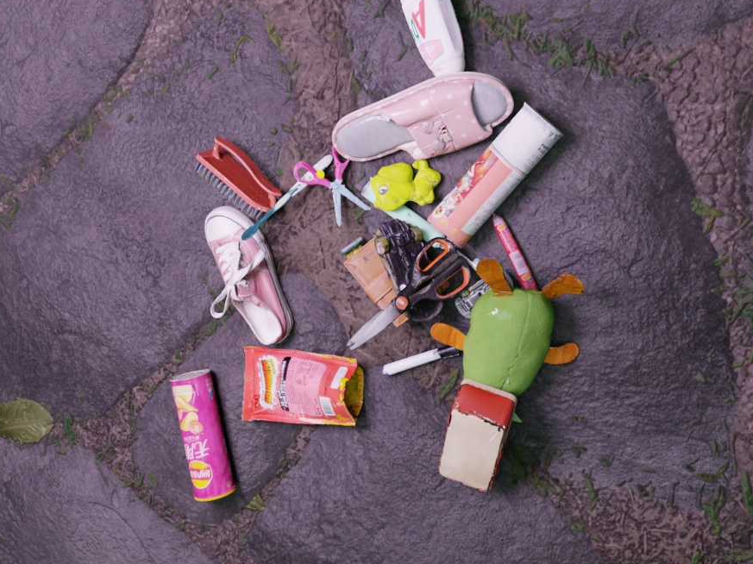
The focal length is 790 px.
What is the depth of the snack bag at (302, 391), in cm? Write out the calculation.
Edges: (244, 382), (363, 389)
True size across the view ≈ 19.3 cm
Apparent size = sqrt((363 - 244)^2 + (389 - 382)^2) = 119 px
Distance from the camera = focal length * true size / apparent size = 790 * 19.3 / 119 = 128.1 cm
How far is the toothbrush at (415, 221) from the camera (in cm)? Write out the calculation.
Edges: (363, 188), (477, 263)
True size across the view ≈ 20.6 cm
Apparent size = sqrt((477 - 363)^2 + (263 - 188)^2) = 136 px
Distance from the camera = focal length * true size / apparent size = 790 * 20.6 / 136 = 119.7 cm
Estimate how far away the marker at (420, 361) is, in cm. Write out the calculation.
Edges: (382, 371), (457, 349)
True size across the view ≈ 12.2 cm
Apparent size = sqrt((457 - 382)^2 + (371 - 349)^2) = 78 px
Distance from the camera = focal length * true size / apparent size = 790 * 12.2 / 78 = 123.6 cm
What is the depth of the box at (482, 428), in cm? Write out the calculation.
Edges: (488, 385), (460, 482)
True size across the view ≈ 14.7 cm
Apparent size = sqrt((488 - 460)^2 + (482 - 385)^2) = 101 px
Distance from the camera = focal length * true size / apparent size = 790 * 14.7 / 101 = 115.0 cm
